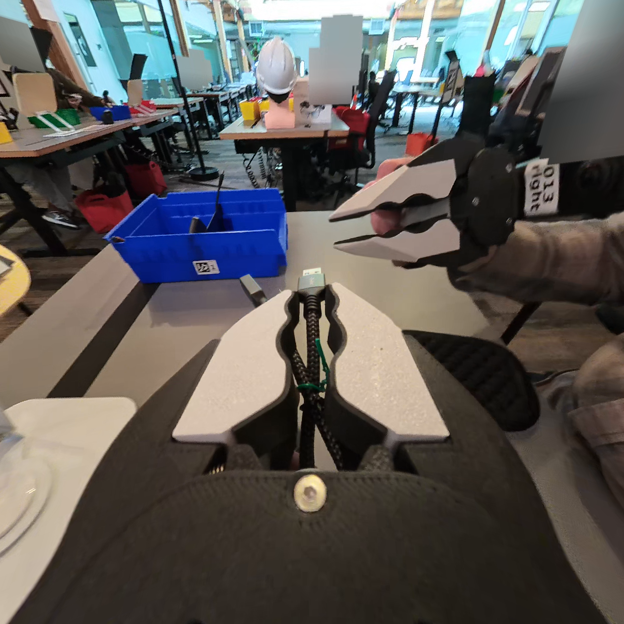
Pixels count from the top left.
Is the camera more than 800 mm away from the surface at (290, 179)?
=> yes
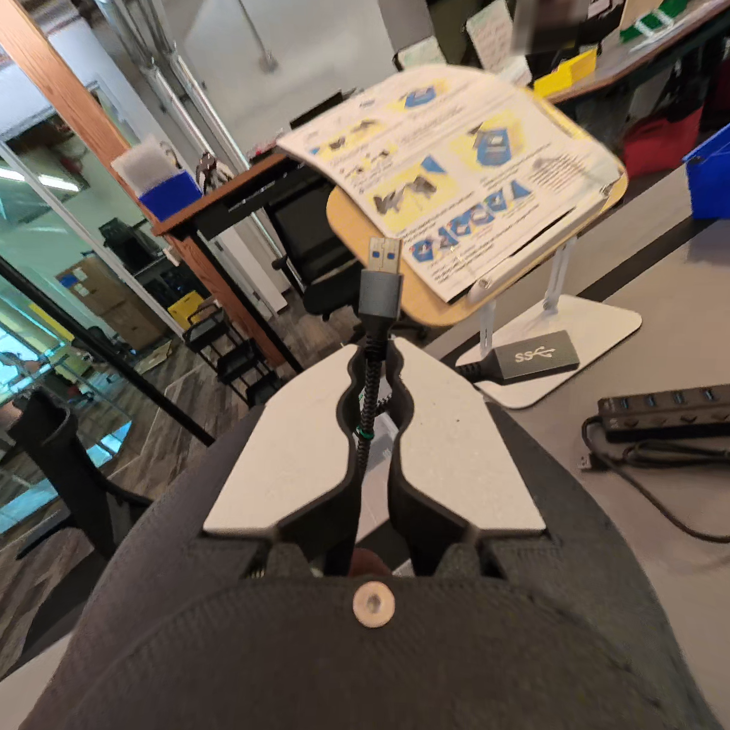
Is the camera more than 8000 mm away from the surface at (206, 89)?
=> no
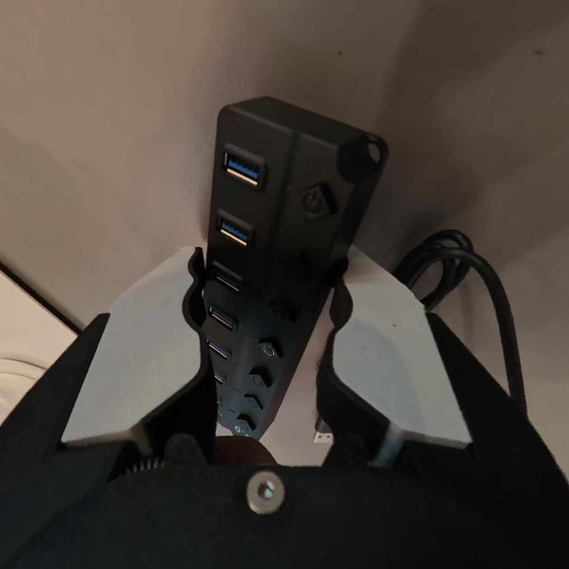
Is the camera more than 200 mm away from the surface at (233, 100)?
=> no
